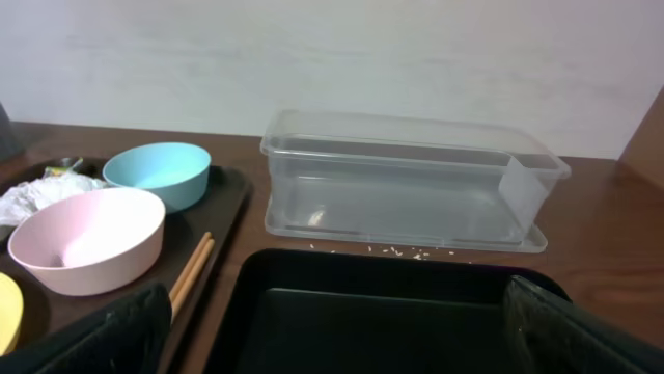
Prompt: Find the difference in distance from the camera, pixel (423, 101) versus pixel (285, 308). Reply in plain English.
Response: By about 28.7 cm.

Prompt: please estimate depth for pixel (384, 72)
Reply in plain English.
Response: I'd say 55.8 cm.

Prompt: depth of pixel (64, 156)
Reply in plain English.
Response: That's 51.3 cm.

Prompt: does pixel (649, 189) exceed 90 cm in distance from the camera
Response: No.

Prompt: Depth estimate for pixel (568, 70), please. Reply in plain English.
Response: That's 54.8 cm.

